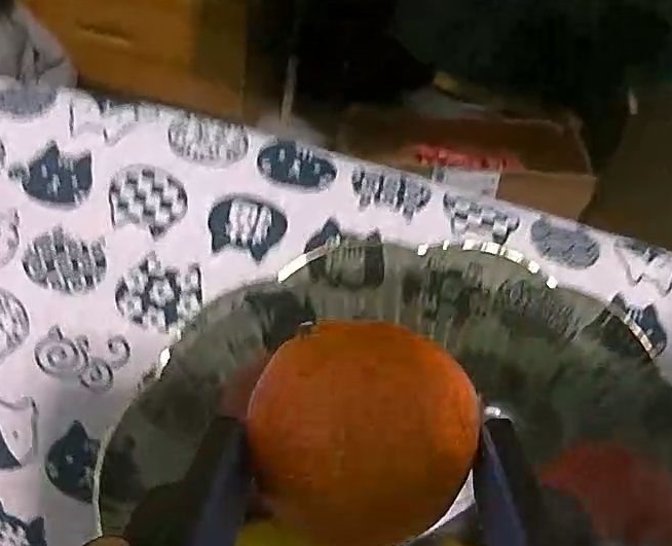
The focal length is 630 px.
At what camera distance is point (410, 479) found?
101mm

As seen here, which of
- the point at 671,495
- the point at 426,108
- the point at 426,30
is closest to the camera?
the point at 671,495

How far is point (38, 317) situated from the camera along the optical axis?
0.887ft

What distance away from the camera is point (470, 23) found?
45.4 cm

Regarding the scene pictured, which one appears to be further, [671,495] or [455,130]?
[455,130]

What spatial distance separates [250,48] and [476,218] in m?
0.470

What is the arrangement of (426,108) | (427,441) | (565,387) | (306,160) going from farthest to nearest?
(426,108), (306,160), (565,387), (427,441)

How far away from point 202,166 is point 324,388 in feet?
0.746

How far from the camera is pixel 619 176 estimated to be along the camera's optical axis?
62.3cm

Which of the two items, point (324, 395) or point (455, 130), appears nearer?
point (324, 395)

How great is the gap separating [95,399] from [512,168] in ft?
1.838

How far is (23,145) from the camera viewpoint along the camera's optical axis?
11.94 inches

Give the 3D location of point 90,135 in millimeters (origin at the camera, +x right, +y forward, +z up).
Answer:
(-129, 310, 72)

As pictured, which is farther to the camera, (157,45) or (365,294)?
(157,45)

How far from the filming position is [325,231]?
0.987 feet

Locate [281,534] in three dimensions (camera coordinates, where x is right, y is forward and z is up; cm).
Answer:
(-1.8, 18.9, -8.3)

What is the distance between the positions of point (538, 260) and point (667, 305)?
0.078 metres

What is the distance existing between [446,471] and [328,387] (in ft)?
0.083

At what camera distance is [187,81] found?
739 millimetres

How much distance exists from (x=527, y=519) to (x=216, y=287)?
224 mm

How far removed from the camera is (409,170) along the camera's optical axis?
628mm

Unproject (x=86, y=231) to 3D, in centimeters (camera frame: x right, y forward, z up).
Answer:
(-12.2, 29.2, 2.0)

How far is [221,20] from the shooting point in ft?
2.150
